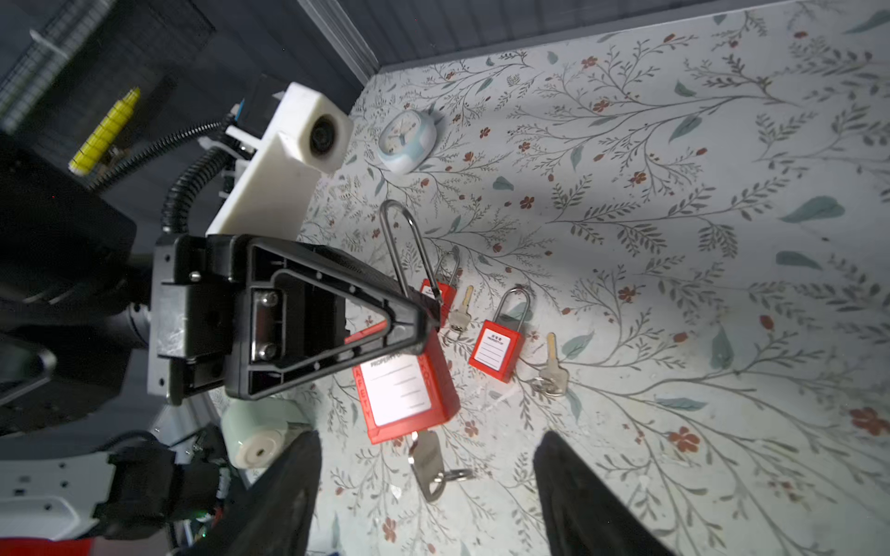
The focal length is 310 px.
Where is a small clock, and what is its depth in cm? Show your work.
Pixel: (406, 142)
Endpoints: (384, 164), (430, 117)
Size in the image = sqrt((430 - 384)**2 + (164 - 117)**2) = 66 px
Physical size ~ 9.6 cm
Depth = focal length * physical size / size in the image = 310 * 9.6 / 66 = 45.1 cm
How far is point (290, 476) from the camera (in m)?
0.074
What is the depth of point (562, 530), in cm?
7.8
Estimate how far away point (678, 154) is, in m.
0.293
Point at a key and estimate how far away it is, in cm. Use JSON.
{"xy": [459, 317], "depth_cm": 35.2}
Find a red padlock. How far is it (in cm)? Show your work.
Pixel: (499, 344)
Endpoints: (483, 323), (523, 339)
Size in the image = sqrt((523 - 483)**2 + (339 - 323)**2) = 43 px
Physical size ~ 4.1 cm
Depth = focal length * physical size / size in the image = 310 * 4.1 / 43 = 29.6 cm
